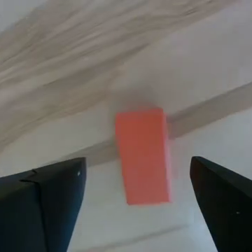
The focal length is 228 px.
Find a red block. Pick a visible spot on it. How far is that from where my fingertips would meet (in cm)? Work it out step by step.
Where the fingertips would meet: at (138, 168), depth ≈ 11.0 cm
Red block: at (143, 155), depth ≈ 14.0 cm
Ahead = object depth - fingertip depth = 14.0 - 11.0 = 3.0 cm
Right of the fingertips ≈ 0.5 cm
Down from the fingertips ≈ -0.2 cm
Total distance = sqrt(ahead^2 + right^2 + down^2) = sqrt(3.0^2 + 0.5^2 + (-0.2)^2) = 3.0 cm
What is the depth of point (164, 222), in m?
0.172
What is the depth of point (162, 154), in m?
0.138
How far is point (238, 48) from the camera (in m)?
0.129
